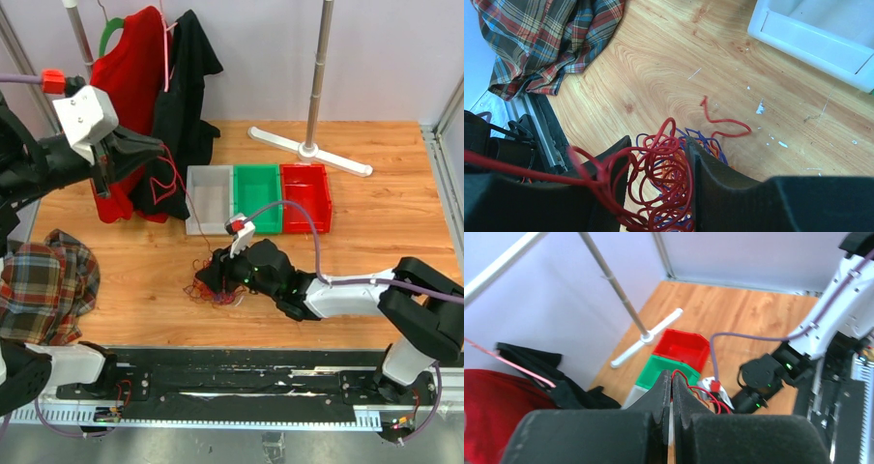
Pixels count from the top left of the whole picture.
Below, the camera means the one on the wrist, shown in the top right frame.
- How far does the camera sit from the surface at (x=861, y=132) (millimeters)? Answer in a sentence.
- Along the camera's viewing axis, the surface at (x=861, y=132) is 177 millimeters out.
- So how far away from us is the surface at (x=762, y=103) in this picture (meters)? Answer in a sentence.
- The depth of the surface at (x=762, y=103) is 0.221 meters.
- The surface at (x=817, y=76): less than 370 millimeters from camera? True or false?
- True
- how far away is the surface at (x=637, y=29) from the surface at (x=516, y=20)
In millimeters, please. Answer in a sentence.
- A straight line from the surface at (x=516, y=20) to the surface at (x=637, y=29) would be 199 millimeters long.
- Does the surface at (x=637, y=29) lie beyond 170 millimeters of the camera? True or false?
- True
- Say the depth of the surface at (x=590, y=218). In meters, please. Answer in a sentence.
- In camera coordinates, the surface at (x=590, y=218) has a depth of 0.067 meters.
